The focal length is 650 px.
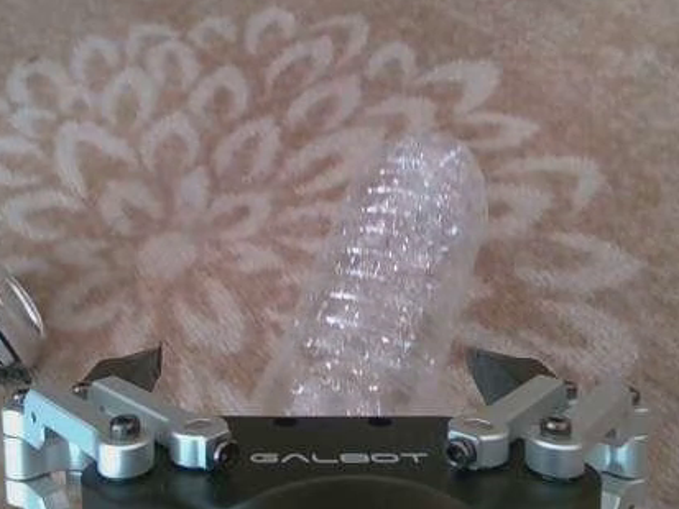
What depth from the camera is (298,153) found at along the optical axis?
14.41 inches

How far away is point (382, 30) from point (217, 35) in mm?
114

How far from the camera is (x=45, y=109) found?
397mm

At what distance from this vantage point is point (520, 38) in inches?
16.64

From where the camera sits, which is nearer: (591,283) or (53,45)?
(591,283)

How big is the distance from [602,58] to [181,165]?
0.881ft

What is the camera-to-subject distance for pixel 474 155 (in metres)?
0.363

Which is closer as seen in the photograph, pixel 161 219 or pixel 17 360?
pixel 17 360

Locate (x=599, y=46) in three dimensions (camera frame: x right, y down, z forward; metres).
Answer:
(0.165, -0.133, 0.415)

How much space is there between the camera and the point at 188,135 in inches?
14.87

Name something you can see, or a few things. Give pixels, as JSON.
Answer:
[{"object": "clear bottle", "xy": [398, 283]}]

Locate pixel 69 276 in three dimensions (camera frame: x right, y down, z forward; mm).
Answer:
(-137, 11, 319)

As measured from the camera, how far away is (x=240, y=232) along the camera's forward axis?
33.3 cm

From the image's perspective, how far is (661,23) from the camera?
1.399ft

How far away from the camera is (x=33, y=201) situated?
0.350 m

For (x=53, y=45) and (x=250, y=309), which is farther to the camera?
(x=53, y=45)

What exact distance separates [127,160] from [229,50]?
0.115 metres

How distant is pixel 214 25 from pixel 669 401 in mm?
358
